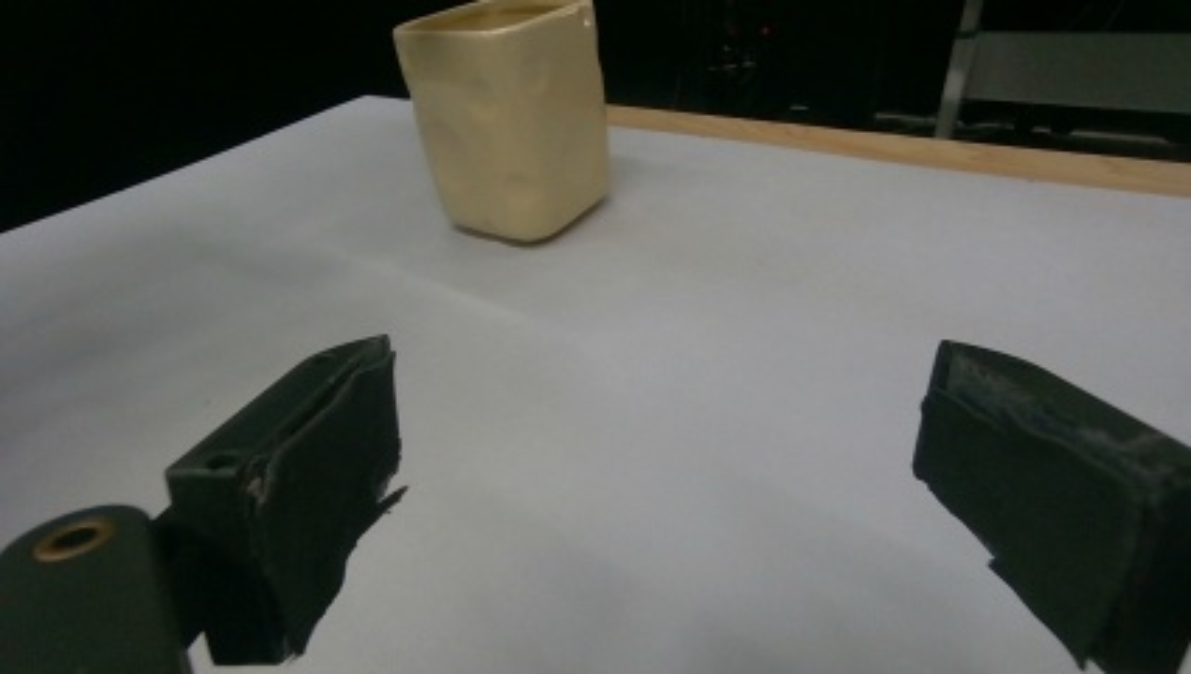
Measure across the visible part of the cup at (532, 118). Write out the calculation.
Real size ~ 10.1 cm
Edge pixels: (418, 132), (605, 110)
Size in pixels = sqrt((605 - 418)**2 + (132 - 110)**2) = 188 px
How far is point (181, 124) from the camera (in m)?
0.755
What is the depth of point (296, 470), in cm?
6.5
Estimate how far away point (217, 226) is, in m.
0.415
